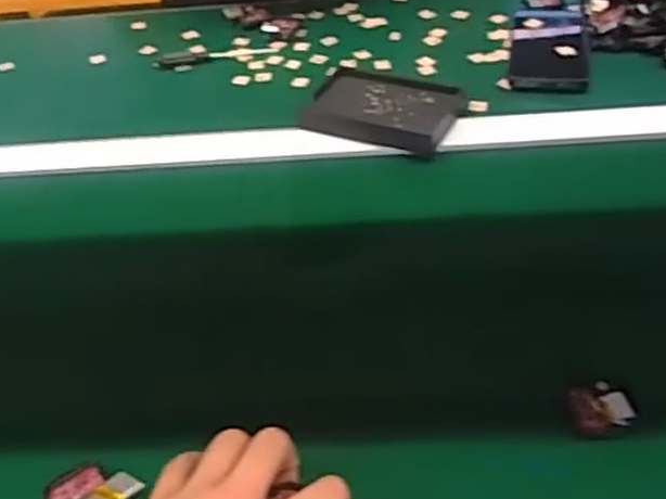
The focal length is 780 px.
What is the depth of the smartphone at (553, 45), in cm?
81.9
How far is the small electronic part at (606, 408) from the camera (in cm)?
48.0
